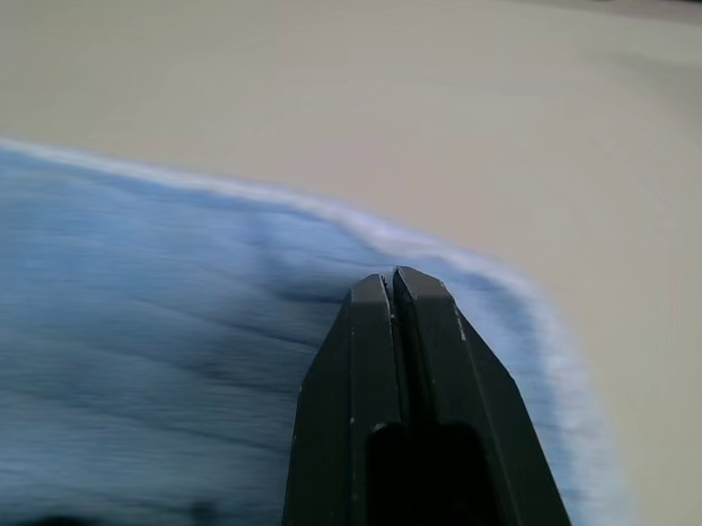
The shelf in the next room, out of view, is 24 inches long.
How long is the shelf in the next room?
24 inches
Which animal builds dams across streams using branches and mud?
The beaver
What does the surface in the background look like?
It is a plain, smooth, pale beige surface.
which of point (490, 368) and the towel at (157, 331) does the camera see from farther away
Reply in plain English.
That would be the towel at (157, 331).
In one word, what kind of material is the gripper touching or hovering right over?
Fabric
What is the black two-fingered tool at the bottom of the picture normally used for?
It is used for grasping and picking up objects.
